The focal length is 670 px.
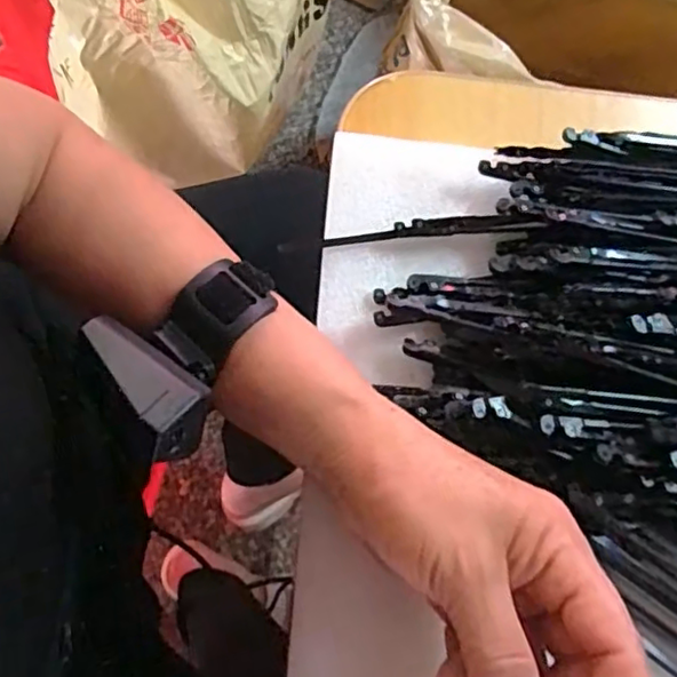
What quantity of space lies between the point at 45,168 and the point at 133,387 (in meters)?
0.12

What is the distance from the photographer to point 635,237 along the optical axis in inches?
13.52

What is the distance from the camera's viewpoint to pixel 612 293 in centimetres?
32.6

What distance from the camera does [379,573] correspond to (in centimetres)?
32.8

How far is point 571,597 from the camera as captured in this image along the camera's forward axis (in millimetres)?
267

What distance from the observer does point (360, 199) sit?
360 mm

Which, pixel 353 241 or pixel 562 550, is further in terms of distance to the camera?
pixel 353 241

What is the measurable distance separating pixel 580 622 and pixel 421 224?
179mm

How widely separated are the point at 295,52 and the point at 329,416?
66.2 centimetres

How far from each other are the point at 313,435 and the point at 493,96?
0.23 metres

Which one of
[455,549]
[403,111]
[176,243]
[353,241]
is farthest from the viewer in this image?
[403,111]

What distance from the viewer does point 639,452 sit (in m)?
0.31

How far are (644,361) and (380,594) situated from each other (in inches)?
5.98

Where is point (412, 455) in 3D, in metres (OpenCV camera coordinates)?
(0.026, 0.042, 0.279)

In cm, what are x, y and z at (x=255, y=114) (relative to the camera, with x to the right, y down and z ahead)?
(-9.4, -25.2, 71.8)

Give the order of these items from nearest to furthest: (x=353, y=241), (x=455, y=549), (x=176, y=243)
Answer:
(x=455, y=549) → (x=176, y=243) → (x=353, y=241)

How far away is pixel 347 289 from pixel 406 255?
0.121 feet

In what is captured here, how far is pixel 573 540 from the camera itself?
272 mm

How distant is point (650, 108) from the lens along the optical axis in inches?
15.86

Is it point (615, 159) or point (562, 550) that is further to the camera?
point (615, 159)

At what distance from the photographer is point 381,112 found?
388mm

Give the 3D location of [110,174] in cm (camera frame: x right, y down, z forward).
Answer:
(-11.5, -8.2, 31.7)

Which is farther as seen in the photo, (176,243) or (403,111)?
(403,111)
